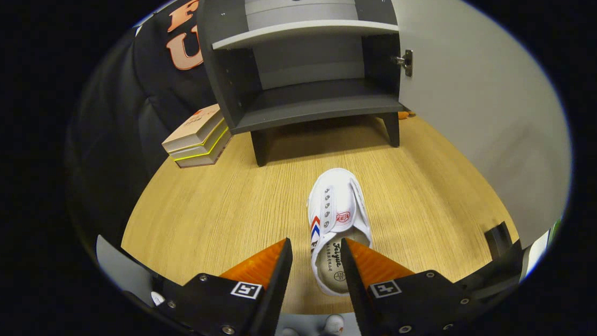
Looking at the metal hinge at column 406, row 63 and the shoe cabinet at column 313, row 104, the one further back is the shoe cabinet.
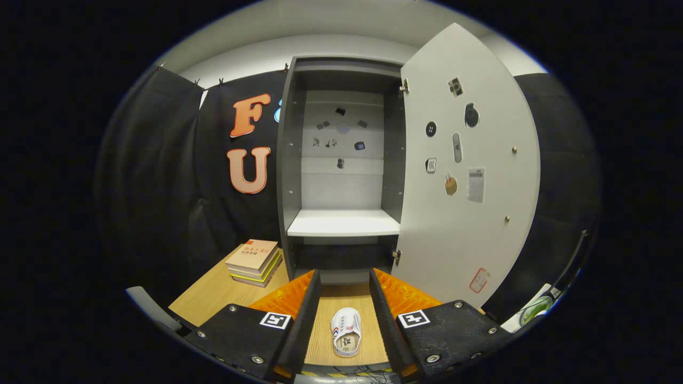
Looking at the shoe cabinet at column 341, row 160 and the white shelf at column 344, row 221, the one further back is the shoe cabinet.
